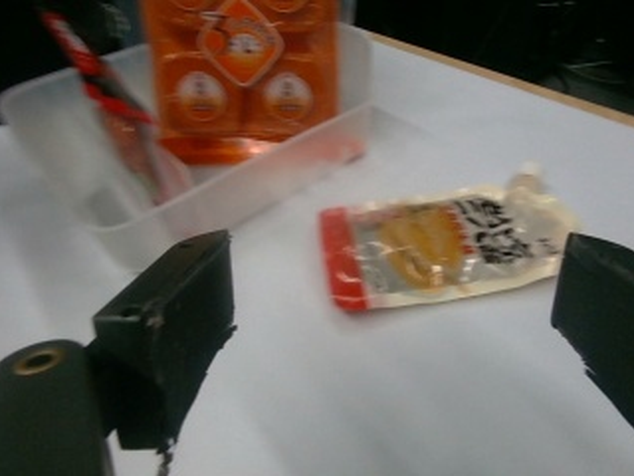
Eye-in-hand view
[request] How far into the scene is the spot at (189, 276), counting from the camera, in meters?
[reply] 0.076
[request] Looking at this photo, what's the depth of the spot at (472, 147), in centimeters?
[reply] 35.5
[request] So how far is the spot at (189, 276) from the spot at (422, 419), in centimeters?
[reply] 16.7
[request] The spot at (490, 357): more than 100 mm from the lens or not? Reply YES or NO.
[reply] YES.
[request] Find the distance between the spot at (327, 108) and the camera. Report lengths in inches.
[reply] 13.9
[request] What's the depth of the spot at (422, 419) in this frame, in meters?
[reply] 0.203
